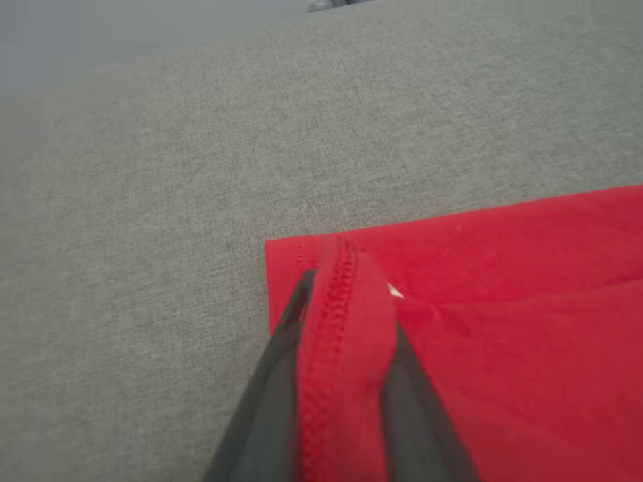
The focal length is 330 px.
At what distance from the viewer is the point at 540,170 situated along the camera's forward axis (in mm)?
147

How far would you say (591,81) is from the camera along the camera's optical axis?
17.5cm

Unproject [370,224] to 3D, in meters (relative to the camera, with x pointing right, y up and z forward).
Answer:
(0.021, 0.007, 0.142)

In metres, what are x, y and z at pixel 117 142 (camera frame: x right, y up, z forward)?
(-0.114, 0.055, 0.191)

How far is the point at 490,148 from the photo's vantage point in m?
0.156

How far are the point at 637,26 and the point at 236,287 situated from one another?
0.304m

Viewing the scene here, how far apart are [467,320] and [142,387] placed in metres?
0.119

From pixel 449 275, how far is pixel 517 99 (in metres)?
0.118

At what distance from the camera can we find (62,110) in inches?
8.63

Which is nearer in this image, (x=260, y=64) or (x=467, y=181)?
(x=467, y=181)

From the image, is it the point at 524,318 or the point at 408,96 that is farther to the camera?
the point at 408,96

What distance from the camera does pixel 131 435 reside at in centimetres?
11.3

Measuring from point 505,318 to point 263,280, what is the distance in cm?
9.2

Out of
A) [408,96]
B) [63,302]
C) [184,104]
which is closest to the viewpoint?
[63,302]

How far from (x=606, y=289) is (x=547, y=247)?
0.025 meters

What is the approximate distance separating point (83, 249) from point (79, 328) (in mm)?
38

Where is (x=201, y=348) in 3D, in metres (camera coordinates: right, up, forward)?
(-0.045, -0.041, 0.125)

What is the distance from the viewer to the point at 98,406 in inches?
4.68

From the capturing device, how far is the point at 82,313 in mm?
138

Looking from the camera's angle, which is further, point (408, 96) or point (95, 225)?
point (408, 96)

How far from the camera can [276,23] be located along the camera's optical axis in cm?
25.9

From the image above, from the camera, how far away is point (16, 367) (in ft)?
0.426

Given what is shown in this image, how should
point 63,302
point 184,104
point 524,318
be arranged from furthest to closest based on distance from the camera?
point 184,104
point 63,302
point 524,318
